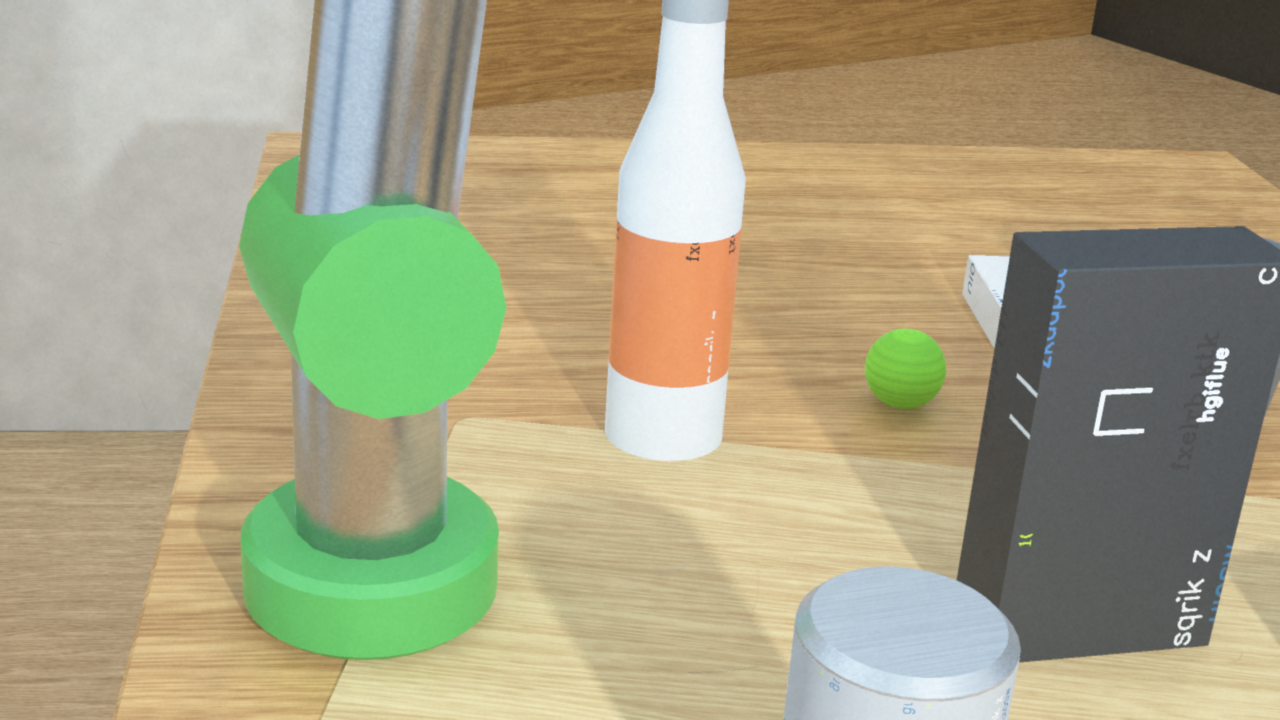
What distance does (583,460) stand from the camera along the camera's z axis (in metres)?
0.821

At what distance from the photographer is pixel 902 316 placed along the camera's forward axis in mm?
1012

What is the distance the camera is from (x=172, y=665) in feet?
2.143

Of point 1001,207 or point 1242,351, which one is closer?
point 1242,351

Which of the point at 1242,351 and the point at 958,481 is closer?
the point at 1242,351

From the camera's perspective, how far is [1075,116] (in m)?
3.891

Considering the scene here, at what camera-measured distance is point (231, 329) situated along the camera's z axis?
0.938m

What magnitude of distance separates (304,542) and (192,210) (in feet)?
5.005

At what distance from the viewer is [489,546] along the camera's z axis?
0.683 m

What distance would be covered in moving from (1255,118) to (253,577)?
146.95 inches

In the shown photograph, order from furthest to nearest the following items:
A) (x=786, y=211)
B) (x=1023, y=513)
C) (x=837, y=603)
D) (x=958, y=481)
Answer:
1. (x=786, y=211)
2. (x=958, y=481)
3. (x=1023, y=513)
4. (x=837, y=603)

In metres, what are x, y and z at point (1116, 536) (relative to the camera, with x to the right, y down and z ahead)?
(0.190, 0.070, 0.669)

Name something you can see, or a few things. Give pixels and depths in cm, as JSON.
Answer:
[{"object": "ball", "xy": [905, 368], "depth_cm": 87.2}, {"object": "box", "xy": [1120, 434], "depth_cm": 64.7}]

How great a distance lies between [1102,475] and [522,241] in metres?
0.519

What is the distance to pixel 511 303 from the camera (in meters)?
0.995

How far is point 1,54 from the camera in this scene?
2.002 m

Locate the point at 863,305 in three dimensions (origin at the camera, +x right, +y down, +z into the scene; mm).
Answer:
(137, -33, 1024)

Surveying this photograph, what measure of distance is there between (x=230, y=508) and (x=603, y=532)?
0.170 m
